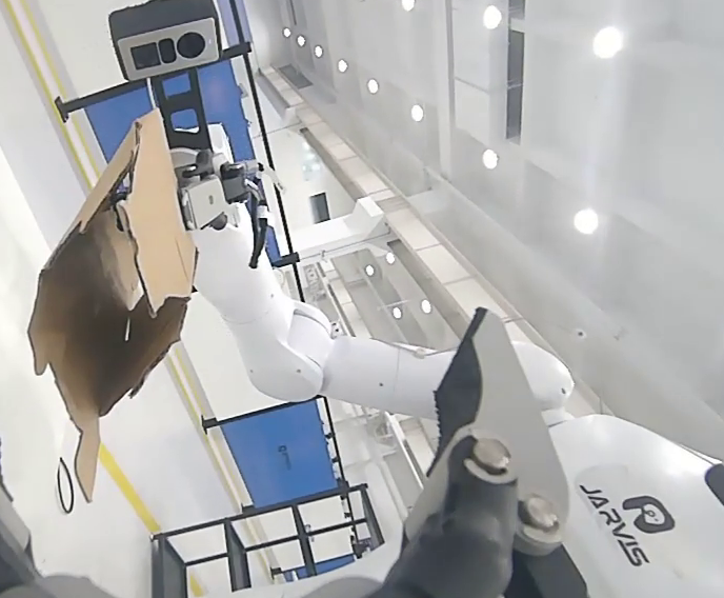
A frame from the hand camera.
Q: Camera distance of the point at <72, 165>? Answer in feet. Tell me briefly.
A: Roughly 8.6 ft from the viewpoint.
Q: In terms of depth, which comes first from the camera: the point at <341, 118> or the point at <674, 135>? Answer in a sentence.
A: It's the point at <674, 135>.
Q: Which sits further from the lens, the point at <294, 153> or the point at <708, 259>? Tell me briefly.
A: the point at <294, 153>
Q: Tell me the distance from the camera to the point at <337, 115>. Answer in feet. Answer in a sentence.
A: That's 24.5 ft.
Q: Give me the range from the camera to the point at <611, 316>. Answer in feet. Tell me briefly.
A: Depth: 17.7 ft.
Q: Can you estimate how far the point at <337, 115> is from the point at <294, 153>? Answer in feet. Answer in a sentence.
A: I get 3.9 ft.
